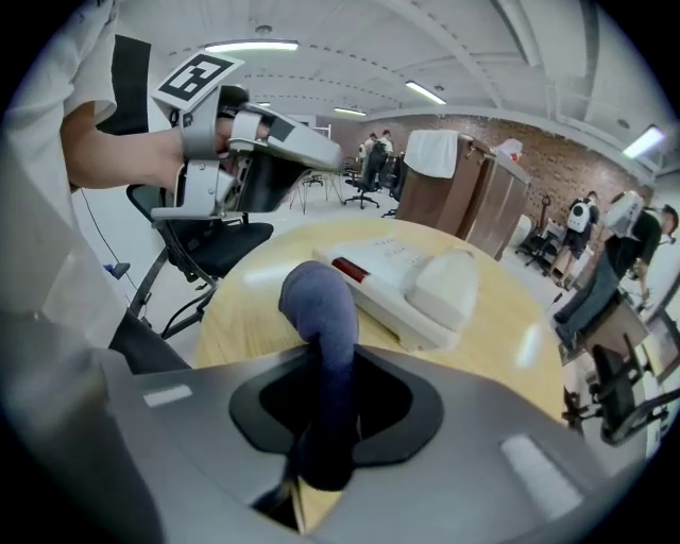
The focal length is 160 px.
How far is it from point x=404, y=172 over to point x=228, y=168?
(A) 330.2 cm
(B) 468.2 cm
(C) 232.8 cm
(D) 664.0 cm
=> (C)
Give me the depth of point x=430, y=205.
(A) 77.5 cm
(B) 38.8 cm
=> (A)
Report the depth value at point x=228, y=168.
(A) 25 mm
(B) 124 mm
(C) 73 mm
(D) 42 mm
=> (B)
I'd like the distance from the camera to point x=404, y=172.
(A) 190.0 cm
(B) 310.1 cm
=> (A)
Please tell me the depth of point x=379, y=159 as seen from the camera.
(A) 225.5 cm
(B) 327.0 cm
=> (A)
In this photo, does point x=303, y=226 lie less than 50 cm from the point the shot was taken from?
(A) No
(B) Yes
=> (B)
